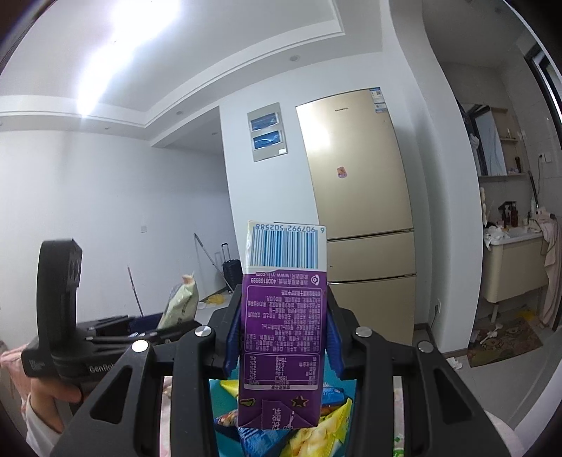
Prompt: the depth at the surface at (x=411, y=238), in cm? Round it.
Response: 100

Prompt: From the camera's point of view, how much farther is the surface at (x=397, y=302) than the surface at (x=248, y=401), in cm? Round it.
Response: 98

Prompt: Along the camera's viewing axis, how much farther is the surface at (x=138, y=198) than the surface at (x=393, y=190), in cm? Round it.
Response: 128

Prompt: Guess how far the surface at (x=359, y=257) is from the lens. In cm, please. Round it.
Response: 113

Prompt: What's the distance to the surface at (x=350, y=332) from the camera position, in cm? Round it.
Response: 8

